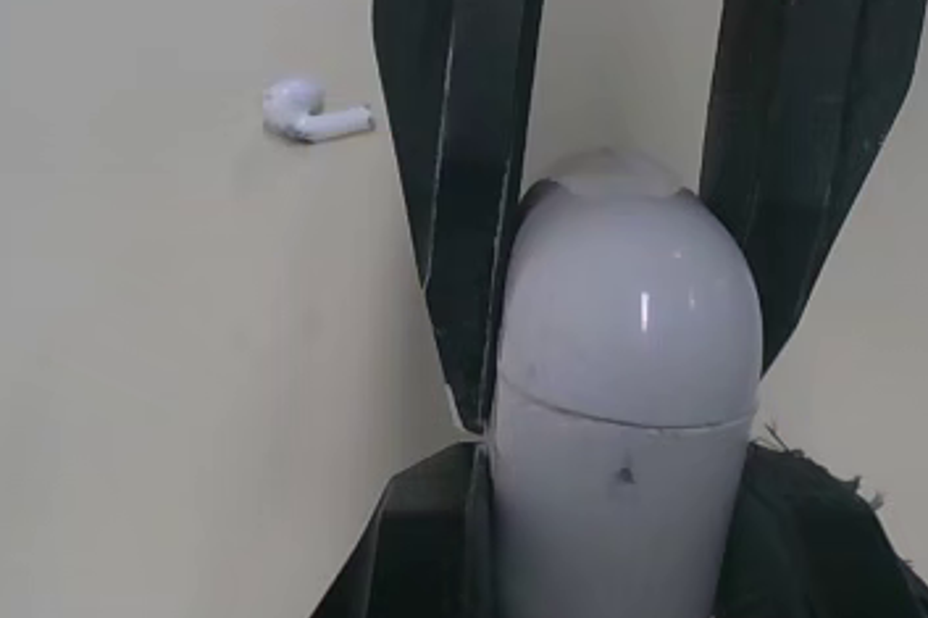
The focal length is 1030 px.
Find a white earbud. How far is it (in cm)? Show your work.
Pixel: (295, 114)
Edges: (264, 110), (369, 110)
Span in pixels = 369 − 264 = 105 px
Actual span ≈ 2.8 cm
Depth = focal length × actual span / span in pixels = 1030 × 2.8 / 105 = 27.5 cm
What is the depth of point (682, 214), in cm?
8.3
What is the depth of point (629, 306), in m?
0.075
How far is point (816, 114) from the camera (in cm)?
9.1
